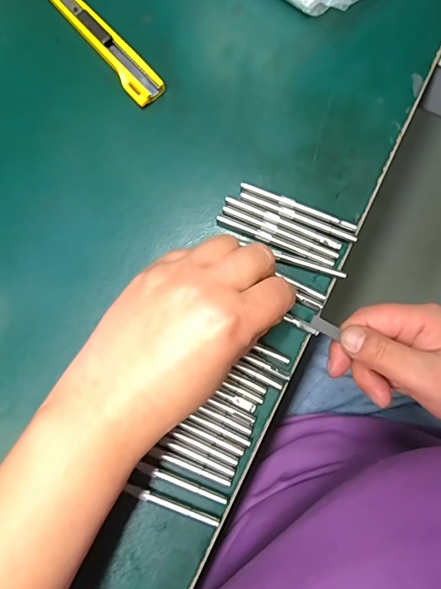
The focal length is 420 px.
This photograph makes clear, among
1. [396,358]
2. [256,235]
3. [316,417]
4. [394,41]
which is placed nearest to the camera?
[396,358]

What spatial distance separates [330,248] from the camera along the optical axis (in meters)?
0.27

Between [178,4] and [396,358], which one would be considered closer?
[396,358]

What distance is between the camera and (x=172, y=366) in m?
0.19

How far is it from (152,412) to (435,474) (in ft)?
0.51

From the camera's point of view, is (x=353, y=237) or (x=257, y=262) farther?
(x=353, y=237)

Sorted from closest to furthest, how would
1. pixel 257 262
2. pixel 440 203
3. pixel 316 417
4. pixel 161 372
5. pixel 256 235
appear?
pixel 161 372, pixel 257 262, pixel 256 235, pixel 316 417, pixel 440 203

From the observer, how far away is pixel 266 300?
0.20m

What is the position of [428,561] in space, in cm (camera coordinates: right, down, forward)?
(9.2, 11.8, 18.7)

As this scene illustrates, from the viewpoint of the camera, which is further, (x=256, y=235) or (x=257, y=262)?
(x=256, y=235)

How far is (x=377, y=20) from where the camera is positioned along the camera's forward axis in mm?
302

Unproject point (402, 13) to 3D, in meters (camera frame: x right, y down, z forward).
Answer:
(0.133, -0.205, 0.302)

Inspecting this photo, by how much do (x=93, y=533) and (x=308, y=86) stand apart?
0.959 feet

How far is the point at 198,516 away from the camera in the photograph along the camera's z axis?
0.24 m

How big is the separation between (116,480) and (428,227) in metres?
1.09

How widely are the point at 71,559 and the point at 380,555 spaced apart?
0.14 metres

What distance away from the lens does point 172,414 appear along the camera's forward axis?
19.5 cm

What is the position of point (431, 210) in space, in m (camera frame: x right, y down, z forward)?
(0.537, -0.214, 1.061)

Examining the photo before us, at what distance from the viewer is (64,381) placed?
7.85 inches

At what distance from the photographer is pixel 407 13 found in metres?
0.30

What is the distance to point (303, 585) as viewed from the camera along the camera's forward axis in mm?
201

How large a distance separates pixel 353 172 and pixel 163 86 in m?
0.14

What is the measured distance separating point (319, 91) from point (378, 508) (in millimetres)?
262
